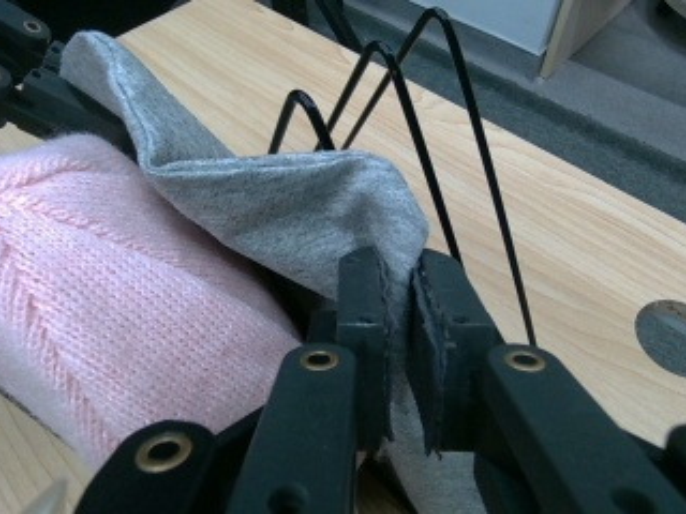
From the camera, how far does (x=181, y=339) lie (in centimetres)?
9.0

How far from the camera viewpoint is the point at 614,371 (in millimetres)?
255

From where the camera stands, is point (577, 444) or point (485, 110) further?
point (485, 110)

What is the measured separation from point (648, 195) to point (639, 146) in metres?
0.17

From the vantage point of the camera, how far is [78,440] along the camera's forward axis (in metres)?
0.07

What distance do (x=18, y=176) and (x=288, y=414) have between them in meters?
0.07

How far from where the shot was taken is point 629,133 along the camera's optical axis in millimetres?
1165

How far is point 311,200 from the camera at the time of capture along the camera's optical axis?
3.79 inches

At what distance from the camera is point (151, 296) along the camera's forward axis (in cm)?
9.0

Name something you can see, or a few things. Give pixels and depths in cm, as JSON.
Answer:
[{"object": "grey cloth", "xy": [299, 215], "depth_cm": 9.7}, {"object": "pink knit", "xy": [71, 266], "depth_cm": 8.5}]

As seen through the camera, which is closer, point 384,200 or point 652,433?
point 384,200

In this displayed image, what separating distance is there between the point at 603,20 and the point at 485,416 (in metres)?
1.72

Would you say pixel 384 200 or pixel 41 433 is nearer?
pixel 384 200

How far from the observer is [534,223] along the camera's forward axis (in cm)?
31.6

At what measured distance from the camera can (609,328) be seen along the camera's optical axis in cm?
26.9

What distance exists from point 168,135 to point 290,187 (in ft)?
0.10

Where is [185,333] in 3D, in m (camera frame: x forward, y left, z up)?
(0.091, 0.031, -0.015)

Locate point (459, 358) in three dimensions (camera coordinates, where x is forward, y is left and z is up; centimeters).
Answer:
(7.6, -1.9, -1.7)
